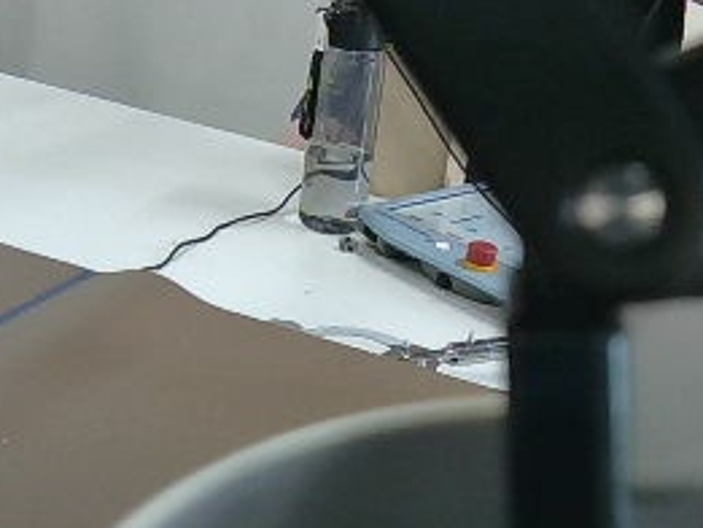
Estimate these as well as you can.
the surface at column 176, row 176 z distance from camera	4.5 feet
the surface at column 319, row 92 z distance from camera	4.1 feet
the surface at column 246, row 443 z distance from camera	2.1 feet
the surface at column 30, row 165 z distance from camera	4.4 feet
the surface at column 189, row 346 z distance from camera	2.5 feet
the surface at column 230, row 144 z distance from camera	5.0 feet
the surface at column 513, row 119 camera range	0.3 feet
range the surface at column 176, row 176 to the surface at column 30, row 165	0.5 feet
